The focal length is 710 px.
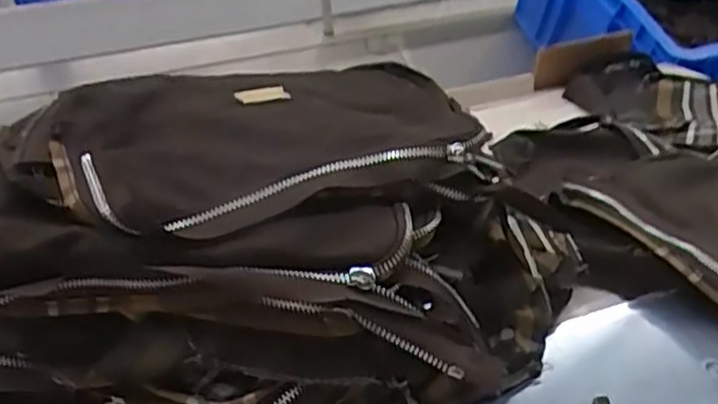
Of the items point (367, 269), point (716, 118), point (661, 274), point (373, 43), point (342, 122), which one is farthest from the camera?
point (373, 43)

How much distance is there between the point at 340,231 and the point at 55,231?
141 millimetres

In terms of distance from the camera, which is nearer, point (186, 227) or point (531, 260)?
point (186, 227)

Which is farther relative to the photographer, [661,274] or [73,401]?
[661,274]

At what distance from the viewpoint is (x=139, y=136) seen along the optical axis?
40.4 centimetres

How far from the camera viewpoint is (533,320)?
424 millimetres

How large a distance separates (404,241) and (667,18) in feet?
2.91

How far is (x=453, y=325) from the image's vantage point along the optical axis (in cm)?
33.6

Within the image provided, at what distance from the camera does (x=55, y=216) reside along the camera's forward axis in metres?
0.36

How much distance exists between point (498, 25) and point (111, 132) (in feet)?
3.33

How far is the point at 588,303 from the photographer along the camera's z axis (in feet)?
1.56

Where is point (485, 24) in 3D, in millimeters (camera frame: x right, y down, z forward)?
(226, -319, 1265)

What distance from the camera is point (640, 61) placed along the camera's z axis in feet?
2.78

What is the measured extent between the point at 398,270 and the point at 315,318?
4.6 cm

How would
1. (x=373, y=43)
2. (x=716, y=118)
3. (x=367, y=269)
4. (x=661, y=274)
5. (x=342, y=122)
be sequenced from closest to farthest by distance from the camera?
(x=367, y=269)
(x=342, y=122)
(x=661, y=274)
(x=716, y=118)
(x=373, y=43)

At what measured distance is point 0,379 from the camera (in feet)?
1.18

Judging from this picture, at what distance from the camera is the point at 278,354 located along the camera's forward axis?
0.34m

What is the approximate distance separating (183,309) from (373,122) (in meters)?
0.16

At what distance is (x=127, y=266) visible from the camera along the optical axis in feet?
1.10

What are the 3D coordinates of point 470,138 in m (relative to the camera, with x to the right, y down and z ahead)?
(0.064, -0.036, 0.401)

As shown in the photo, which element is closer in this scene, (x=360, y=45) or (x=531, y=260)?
(x=531, y=260)

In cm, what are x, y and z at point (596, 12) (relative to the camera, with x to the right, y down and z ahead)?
(32.3, -25.8, 96.2)

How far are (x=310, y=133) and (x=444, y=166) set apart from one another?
0.08m
